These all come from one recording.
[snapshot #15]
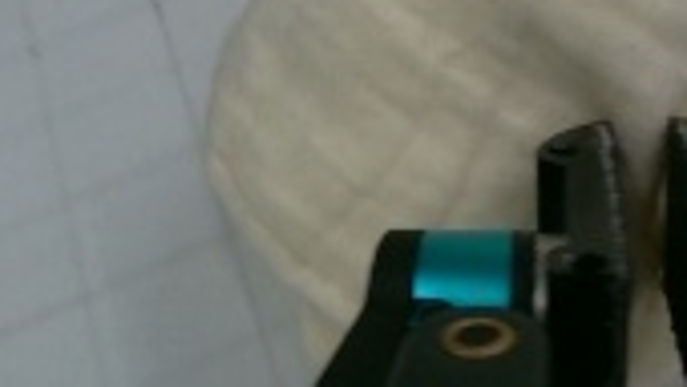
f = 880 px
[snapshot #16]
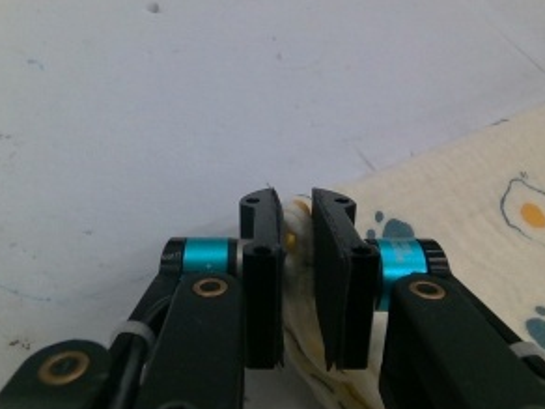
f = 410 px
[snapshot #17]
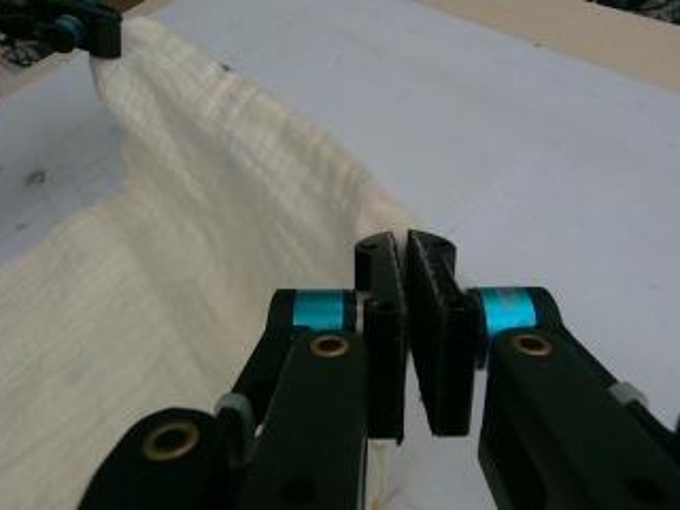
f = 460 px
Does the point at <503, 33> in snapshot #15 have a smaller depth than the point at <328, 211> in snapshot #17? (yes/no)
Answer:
yes
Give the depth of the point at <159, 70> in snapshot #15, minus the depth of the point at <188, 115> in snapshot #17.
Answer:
-6.2 centimeters
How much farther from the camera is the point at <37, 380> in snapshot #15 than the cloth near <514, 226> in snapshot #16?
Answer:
2.8 centimeters
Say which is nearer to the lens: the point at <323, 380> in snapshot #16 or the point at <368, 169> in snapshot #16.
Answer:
the point at <323, 380> in snapshot #16
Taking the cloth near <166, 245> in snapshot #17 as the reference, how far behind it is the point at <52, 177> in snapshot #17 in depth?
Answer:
8.0 centimeters
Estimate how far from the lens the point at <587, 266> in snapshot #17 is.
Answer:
21.4 centimeters
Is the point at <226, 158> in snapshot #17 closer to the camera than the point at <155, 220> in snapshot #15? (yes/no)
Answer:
no
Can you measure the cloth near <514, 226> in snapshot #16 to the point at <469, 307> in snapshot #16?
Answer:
6.4 centimeters
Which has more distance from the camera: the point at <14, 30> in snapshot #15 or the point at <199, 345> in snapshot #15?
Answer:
the point at <14, 30> in snapshot #15
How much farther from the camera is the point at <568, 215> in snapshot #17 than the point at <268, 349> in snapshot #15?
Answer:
9.7 centimeters
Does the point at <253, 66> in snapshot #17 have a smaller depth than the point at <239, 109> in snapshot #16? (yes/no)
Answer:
no
